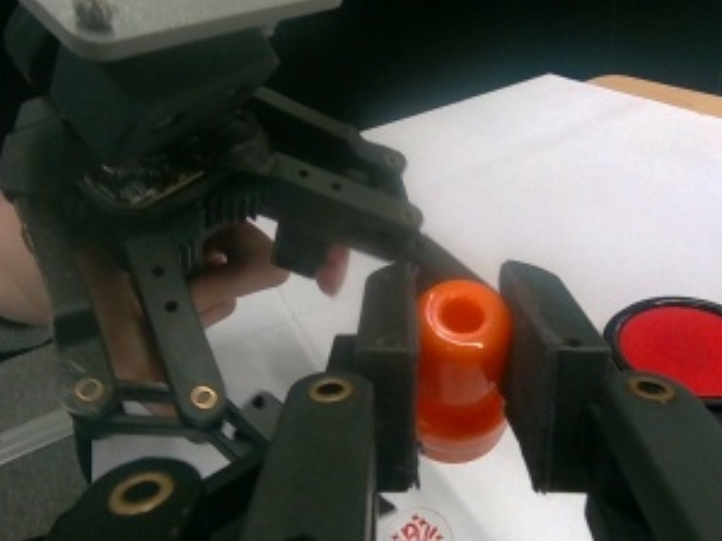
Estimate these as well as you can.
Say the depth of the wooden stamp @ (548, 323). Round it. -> This image doesn't seem to have a wooden stamp in it.
Which one is deeper in the image, pixel (438, 27) or the orange stamp @ (462, 361)? -> pixel (438, 27)
